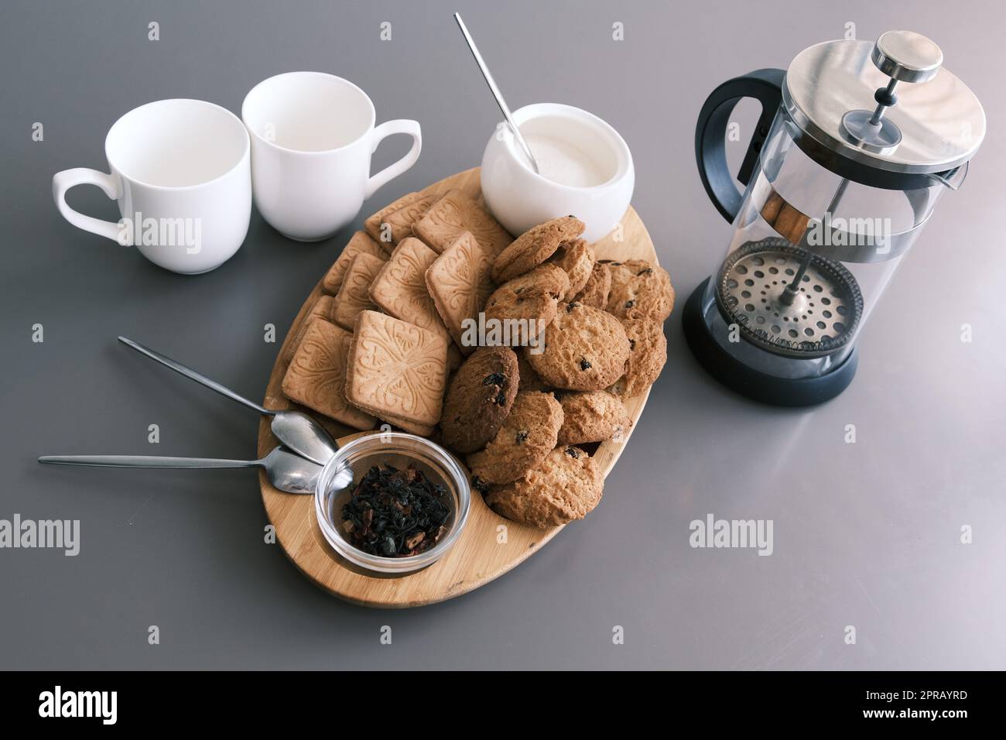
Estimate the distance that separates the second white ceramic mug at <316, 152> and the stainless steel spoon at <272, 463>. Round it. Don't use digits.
eighteen centimetres
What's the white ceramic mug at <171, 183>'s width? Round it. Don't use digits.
ten centimetres
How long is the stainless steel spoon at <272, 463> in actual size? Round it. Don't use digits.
fourteen centimetres
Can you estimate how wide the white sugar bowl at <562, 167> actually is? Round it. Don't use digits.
nine centimetres
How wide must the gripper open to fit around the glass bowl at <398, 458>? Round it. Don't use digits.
eight centimetres
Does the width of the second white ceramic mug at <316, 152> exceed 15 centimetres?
no
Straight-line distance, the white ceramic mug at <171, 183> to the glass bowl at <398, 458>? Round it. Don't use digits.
twenty-two centimetres
